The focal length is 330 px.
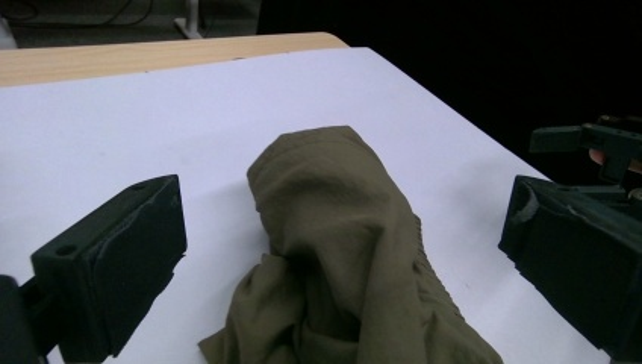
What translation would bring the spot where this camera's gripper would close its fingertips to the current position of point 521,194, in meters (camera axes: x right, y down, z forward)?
(0.043, -0.004, -0.027)

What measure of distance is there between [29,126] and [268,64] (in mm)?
271

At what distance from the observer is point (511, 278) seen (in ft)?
1.023

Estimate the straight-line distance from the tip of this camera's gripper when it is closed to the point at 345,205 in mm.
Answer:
67

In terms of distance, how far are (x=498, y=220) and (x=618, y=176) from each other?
0.114 m

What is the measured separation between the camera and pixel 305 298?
0.208 metres

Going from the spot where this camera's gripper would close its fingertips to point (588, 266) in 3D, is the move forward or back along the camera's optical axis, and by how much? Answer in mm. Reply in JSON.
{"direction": "back", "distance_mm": 46}

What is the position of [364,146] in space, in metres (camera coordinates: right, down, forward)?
(0.030, -0.025, 0.227)

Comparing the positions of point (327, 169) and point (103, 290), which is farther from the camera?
point (327, 169)

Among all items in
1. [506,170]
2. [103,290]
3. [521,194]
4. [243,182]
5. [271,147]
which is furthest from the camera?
[506,170]

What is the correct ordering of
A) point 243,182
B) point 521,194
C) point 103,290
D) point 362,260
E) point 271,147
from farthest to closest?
1. point 243,182
2. point 271,147
3. point 362,260
4. point 521,194
5. point 103,290

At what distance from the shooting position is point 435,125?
47.7 centimetres

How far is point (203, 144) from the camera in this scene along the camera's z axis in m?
0.305

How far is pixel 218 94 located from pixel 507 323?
35.8 centimetres

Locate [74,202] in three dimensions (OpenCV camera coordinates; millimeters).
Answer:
(-172, 14, 228)

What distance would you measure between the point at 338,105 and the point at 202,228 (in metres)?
0.252

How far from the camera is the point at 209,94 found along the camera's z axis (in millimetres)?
360

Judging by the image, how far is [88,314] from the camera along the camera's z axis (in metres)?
0.058

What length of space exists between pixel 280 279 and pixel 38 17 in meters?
1.998

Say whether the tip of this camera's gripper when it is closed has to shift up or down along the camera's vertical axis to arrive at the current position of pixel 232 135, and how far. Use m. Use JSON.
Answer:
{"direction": "up", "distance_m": 0.054}

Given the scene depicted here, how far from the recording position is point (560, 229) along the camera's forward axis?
7.4 cm

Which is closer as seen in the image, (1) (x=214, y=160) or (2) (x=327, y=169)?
(2) (x=327, y=169)

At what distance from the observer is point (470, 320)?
26.5 centimetres

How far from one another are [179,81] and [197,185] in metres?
0.153

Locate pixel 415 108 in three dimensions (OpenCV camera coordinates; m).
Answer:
(0.143, -0.112, 0.496)

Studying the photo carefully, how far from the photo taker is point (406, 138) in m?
0.426

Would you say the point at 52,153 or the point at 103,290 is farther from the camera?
the point at 52,153
